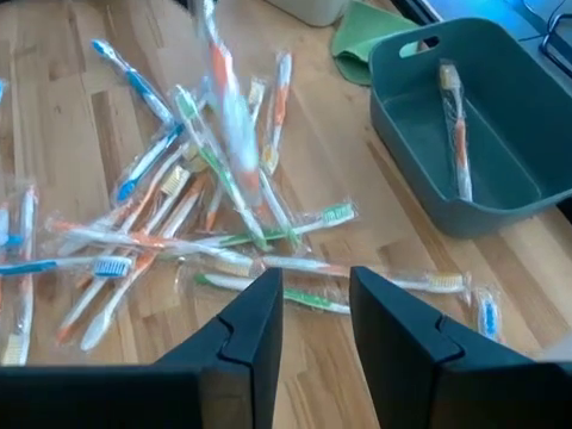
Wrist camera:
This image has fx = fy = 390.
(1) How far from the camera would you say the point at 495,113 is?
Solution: 39.9 centimeters or so.
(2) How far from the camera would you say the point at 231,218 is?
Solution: 36.0 centimeters or so.
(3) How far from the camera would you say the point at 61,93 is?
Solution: 44.4 centimeters or so.
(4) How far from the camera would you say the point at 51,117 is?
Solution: 42.8 centimeters or so.
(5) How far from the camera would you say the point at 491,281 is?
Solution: 33.4 centimeters or so.
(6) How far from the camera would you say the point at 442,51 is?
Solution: 39.7 centimeters or so.
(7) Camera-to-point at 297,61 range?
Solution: It's about 46.5 centimeters away.
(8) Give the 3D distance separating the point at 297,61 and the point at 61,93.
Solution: They're about 28.0 centimeters apart.
